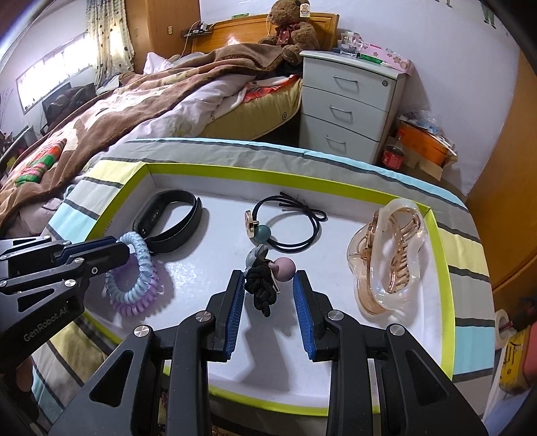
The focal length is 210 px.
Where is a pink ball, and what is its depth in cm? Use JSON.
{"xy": [286, 270], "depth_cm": 11.8}
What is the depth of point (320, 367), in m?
0.101
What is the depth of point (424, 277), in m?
0.128
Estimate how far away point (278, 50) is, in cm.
74.4
